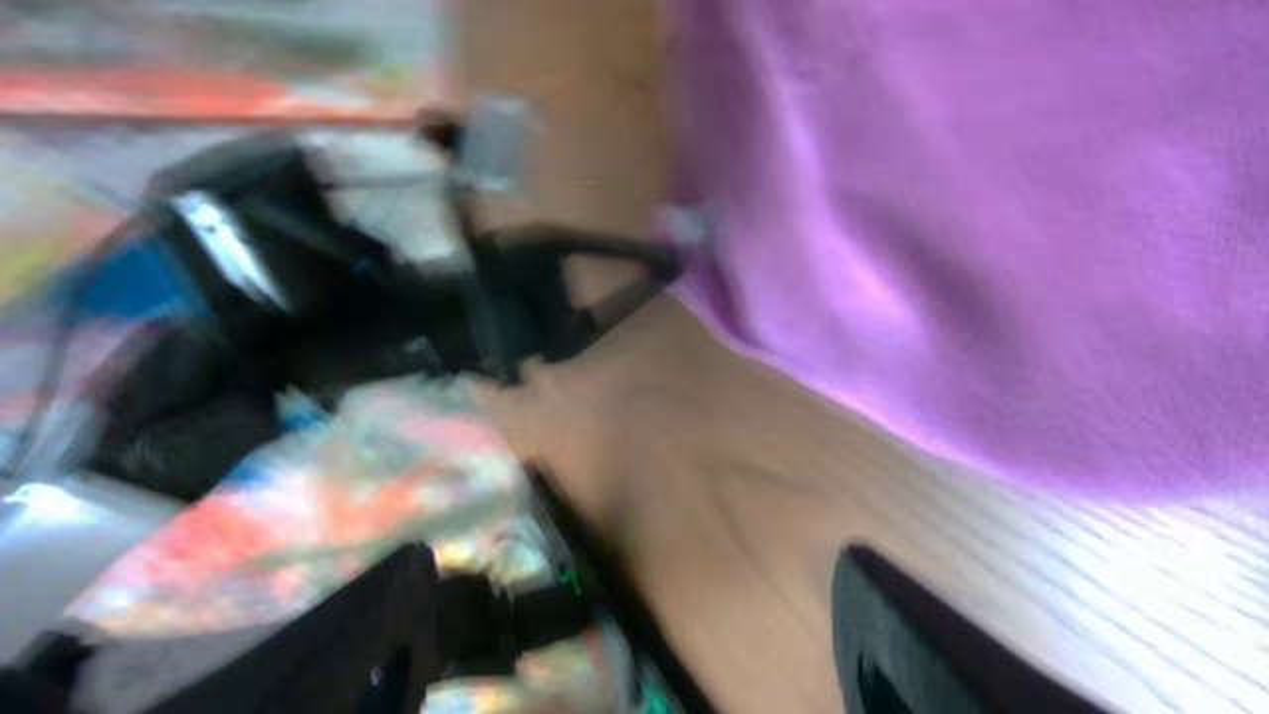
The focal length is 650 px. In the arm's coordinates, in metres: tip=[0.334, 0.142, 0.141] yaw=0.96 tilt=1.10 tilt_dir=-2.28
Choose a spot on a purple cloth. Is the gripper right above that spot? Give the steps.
Purple cloth: at (976, 165)
Where the gripper would land: (1172, 402)
Offset right in the image ≈ -0.066 m
Offset up in the image ≈ 0.054 m
Image right, in the arm's axes = (cos(yaw), sin(yaw)) = (cos(0.96), sin(0.96)) = (0.574, 0.819)
Image up, in the arm's axes = (-sin(yaw), cos(yaw)) = (-0.819, 0.574)
Move = offset right · image right + offset up · image up = -0.066 · (0.574, 0.819) + 0.054 · (-0.819, 0.574) = (-0.082, -0.023) m
Goal = tip + move = (0.334, 0.142) + (-0.082, -0.023) = (0.252, 0.119) m
Distance to move = √((-0.082)² + (-0.023)²) = 0.085 m
Lined up (within 0.02 m)? 0.085 ≥ 0.02, so no
